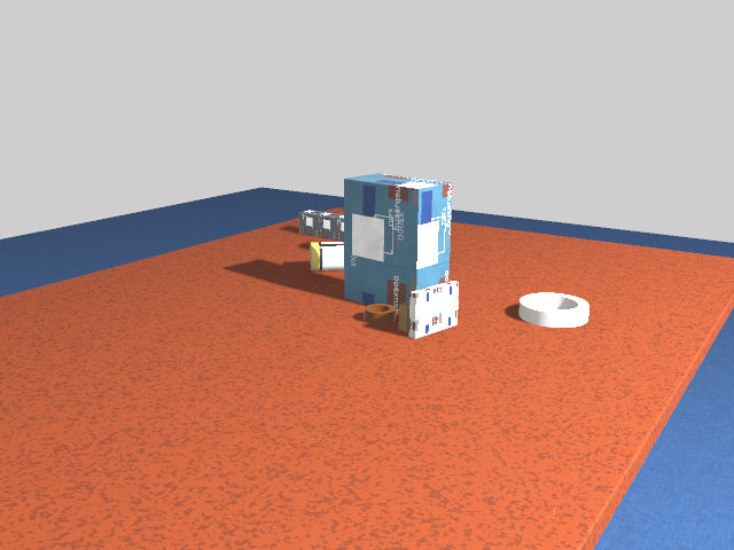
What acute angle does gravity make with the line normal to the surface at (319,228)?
90°.
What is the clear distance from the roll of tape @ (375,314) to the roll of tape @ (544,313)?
20.5 cm.
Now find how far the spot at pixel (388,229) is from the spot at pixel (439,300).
15.6 cm.
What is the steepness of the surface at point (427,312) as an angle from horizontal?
90°.
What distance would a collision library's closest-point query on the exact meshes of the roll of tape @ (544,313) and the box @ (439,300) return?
11.4 cm.
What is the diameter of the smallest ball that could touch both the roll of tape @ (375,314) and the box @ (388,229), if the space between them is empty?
1.9 cm.
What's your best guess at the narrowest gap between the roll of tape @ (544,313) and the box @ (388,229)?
12.0 cm.
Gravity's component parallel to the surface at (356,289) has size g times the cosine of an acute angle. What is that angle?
0°.
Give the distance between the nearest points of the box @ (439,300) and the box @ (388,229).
5.5 cm.
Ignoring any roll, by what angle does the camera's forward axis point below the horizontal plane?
16°.
